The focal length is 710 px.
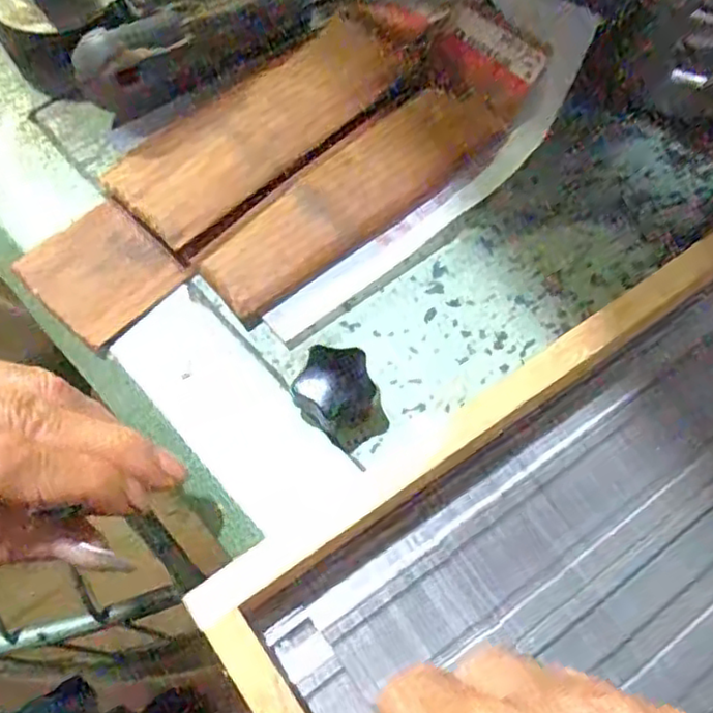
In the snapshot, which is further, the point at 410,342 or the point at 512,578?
the point at 410,342

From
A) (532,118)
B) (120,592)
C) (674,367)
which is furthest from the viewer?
(120,592)

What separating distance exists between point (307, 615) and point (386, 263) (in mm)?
145

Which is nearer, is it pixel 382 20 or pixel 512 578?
pixel 512 578

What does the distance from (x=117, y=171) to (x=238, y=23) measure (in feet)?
0.29

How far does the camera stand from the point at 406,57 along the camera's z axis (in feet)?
1.07

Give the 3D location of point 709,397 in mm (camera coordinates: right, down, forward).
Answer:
(137, 16, 277)

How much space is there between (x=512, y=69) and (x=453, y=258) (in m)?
0.09

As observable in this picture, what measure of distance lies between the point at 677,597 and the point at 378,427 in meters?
0.12

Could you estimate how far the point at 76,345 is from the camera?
11.45 inches

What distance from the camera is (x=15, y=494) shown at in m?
0.19

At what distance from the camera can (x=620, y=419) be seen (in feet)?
0.89

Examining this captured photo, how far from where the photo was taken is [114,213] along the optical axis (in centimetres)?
30.3

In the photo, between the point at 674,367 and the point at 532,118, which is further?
the point at 532,118

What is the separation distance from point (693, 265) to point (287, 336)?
158 millimetres

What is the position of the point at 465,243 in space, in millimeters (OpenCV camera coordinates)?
(47, -48, 309)

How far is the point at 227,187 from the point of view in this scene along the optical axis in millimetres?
301

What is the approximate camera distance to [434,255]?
305mm

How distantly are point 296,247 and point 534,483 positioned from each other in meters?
0.13

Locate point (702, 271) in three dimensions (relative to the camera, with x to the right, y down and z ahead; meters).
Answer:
(0.131, -0.032, 0.273)

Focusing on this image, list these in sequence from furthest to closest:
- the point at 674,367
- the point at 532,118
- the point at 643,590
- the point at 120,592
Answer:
the point at 120,592, the point at 532,118, the point at 674,367, the point at 643,590

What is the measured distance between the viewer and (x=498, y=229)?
312 mm

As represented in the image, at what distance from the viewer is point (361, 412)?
10.36 inches
